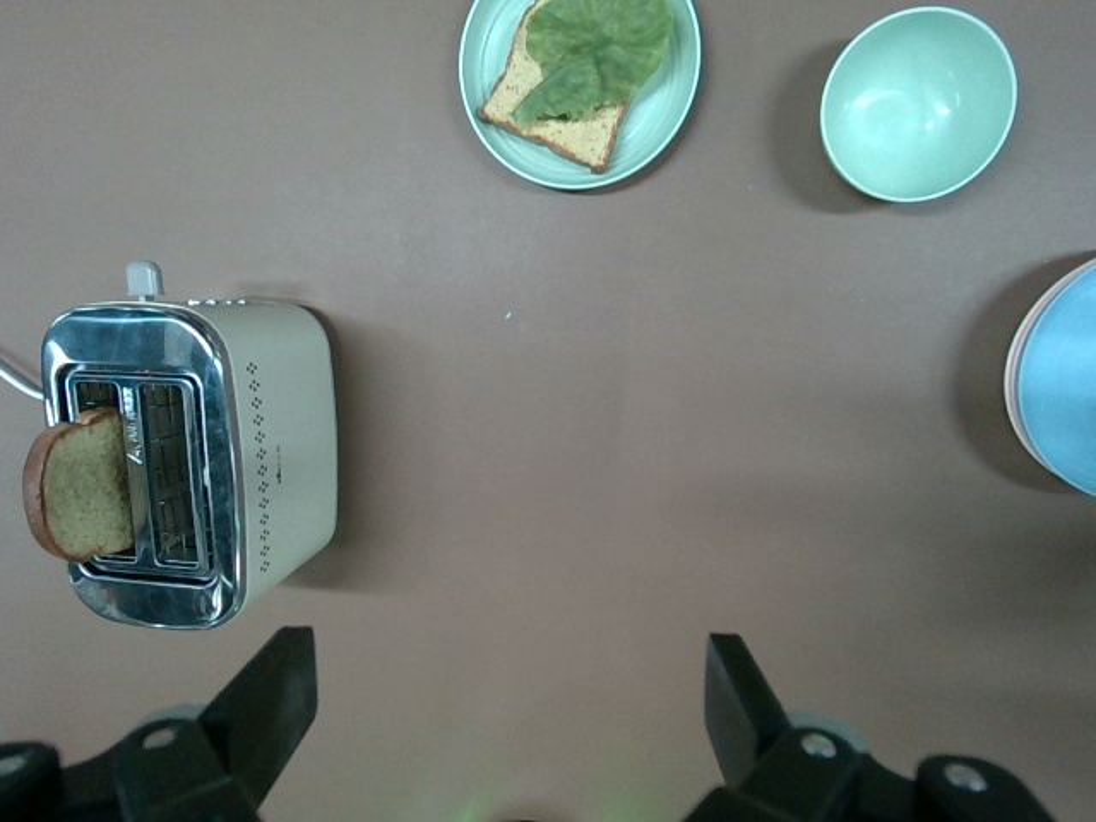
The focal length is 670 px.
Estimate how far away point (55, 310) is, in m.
0.667
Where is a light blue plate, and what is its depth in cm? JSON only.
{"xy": [663, 101], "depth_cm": 54.4}
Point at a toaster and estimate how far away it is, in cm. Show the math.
Location: (218, 386)
Endpoints: (184, 301), (200, 626)
Apparent size = sqrt((200 - 184)^2 + (626 - 301)^2) = 325 px
Actual size: about 24.5 cm
Distance = focal length * actual size / apparent size = 670 * 24.5 / 325 = 50.5 cm
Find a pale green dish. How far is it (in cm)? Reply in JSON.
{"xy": [918, 98], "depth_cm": 51.5}
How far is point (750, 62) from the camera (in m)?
0.539
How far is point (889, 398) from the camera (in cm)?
57.0
